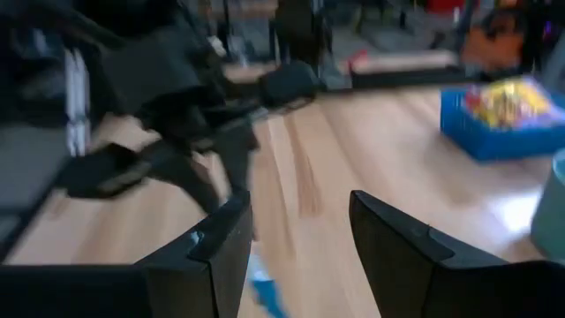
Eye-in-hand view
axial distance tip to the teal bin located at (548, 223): 119 mm
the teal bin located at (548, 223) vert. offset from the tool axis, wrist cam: 87 mm down
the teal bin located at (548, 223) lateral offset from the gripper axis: 225 mm right
